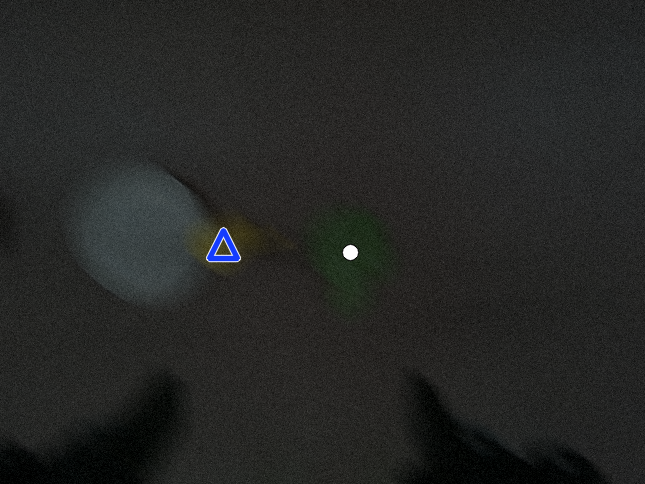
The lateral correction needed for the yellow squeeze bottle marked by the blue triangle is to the left.
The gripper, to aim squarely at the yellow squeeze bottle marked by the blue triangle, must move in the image up.
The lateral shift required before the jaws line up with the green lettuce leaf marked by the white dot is 5.1 cm right.
